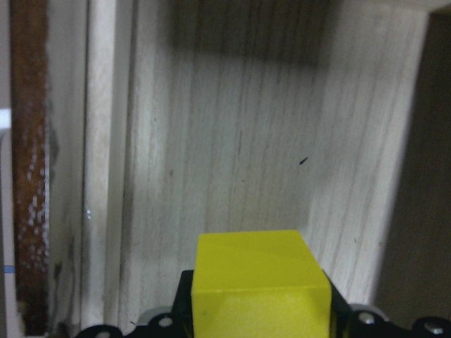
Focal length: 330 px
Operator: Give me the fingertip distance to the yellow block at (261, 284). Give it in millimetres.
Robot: Approximately 42 millimetres
